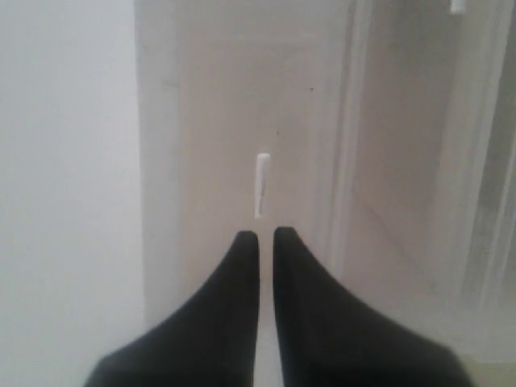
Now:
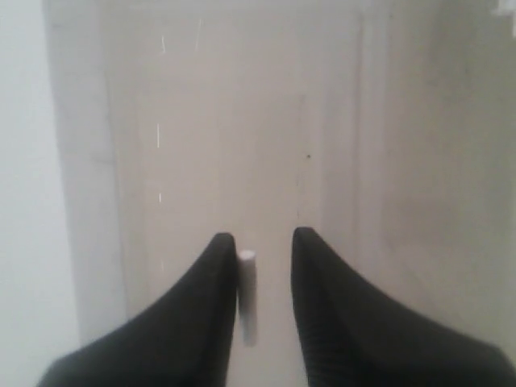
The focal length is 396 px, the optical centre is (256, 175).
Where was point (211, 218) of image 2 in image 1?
[239, 133]
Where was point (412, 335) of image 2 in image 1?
on the gripper
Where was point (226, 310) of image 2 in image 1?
on the gripper
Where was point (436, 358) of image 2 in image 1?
on the gripper
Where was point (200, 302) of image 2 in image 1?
on the gripper
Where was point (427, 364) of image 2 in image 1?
on the gripper
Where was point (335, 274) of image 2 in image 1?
on the gripper
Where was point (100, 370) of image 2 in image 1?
on the gripper
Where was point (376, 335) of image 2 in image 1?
on the gripper
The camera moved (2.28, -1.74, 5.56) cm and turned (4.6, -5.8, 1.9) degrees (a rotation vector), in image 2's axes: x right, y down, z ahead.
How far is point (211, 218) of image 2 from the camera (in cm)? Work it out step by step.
Same point in image 1: (239, 133)
Lens distortion: small
Corrected for the turn = (239, 133) rotated by (-4.6, 5.8, -1.9) degrees = (278, 165)
Parallax in x = 278 − 211 = 67 px
Pixels from centre = 278 − 256 = 22 px
Depth = (focal length × move right − pixels from centre × move ahead) / parallax = (396 × 2.28 − 22 × 5.56) / 67 = (902.88 − 122.32) / 67 = 780.56 / 67 = 11.7 cm
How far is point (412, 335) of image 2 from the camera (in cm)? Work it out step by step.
Same point in image 1: it moves with the camera, so can't triangulate
Depth ≈ 6.3 cm
